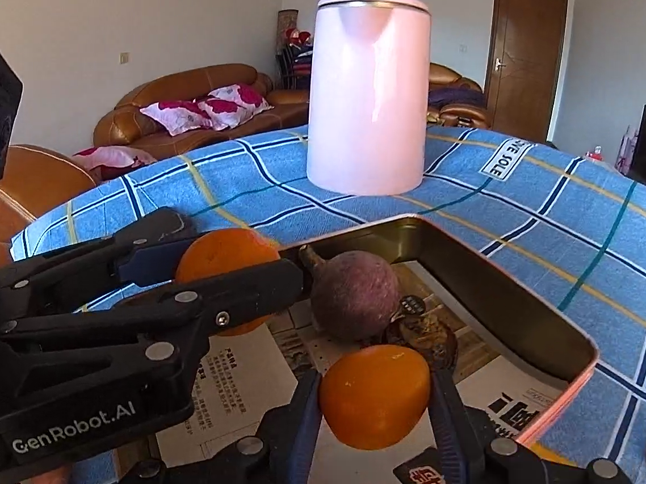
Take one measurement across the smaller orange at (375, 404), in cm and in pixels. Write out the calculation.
Actual size: about 3.4 cm
Endpoints: (375, 345), (375, 450)
Size in the image = 450 - 345 = 105 px
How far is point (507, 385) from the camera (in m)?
0.172
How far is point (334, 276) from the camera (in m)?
0.175
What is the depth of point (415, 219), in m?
0.224
